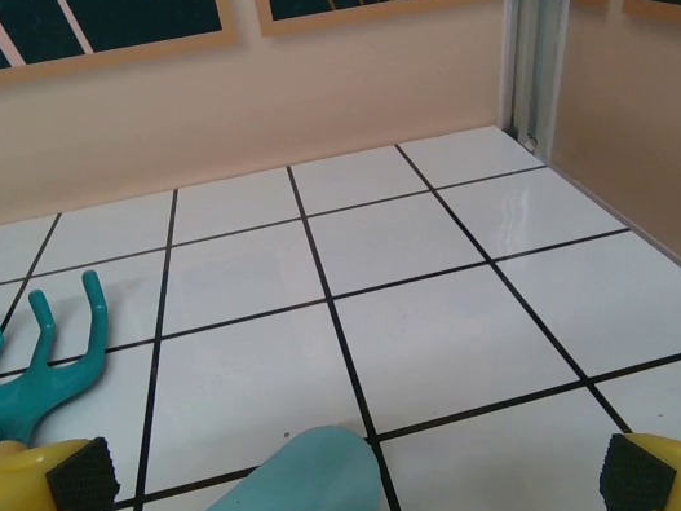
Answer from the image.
distance camera to the surface at x=189, y=64:
43.6 cm
the surface at x=415, y=130 camera distance:
50.6 cm
nearer the camera, the surface at x=455, y=110 or the surface at x=601, y=440:
the surface at x=601, y=440
the surface at x=151, y=154 vs the surface at x=635, y=358 farther:
the surface at x=151, y=154
distance between the surface at x=455, y=110 and the surface at x=415, y=130:
4.4 cm
the surface at x=556, y=56 depth value:
45.5 cm
true distance the surface at x=601, y=440 to the surface at x=151, y=154:
41.7 cm
